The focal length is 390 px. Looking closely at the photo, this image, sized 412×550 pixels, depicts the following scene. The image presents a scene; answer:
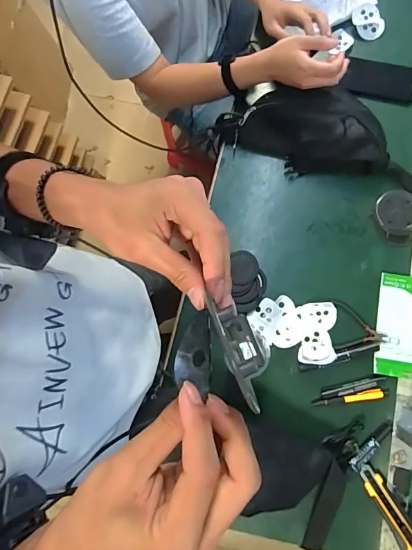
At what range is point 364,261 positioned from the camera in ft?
2.235

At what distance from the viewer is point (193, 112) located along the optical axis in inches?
38.56

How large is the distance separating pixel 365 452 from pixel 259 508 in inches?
7.40

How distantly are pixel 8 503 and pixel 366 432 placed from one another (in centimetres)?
51.4

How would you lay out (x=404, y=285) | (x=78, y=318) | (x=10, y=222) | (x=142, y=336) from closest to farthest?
1. (x=10, y=222)
2. (x=78, y=318)
3. (x=142, y=336)
4. (x=404, y=285)

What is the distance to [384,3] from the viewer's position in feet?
2.486

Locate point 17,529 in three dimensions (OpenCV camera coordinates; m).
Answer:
(-0.147, 0.202, 0.358)

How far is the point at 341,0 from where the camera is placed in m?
0.750

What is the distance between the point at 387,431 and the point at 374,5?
0.850 m

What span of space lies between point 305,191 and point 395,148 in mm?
210

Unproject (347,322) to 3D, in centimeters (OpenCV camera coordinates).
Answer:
(25.5, 8.1, 66.9)

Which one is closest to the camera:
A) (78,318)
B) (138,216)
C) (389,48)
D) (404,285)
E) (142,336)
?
(138,216)

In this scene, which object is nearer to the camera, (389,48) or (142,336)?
(142,336)

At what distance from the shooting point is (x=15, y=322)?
38.0cm

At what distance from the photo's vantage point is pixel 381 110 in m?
0.735

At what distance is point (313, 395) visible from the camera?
25.96 inches

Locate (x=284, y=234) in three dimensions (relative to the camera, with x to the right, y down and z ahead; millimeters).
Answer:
(149, -79, 703)

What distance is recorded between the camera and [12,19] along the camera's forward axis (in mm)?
1333

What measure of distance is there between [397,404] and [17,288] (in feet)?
1.942

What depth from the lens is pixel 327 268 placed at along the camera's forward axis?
686 mm

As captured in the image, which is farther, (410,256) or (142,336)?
(410,256)

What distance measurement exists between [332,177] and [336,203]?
5.6cm

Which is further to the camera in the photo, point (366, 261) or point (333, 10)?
point (333, 10)
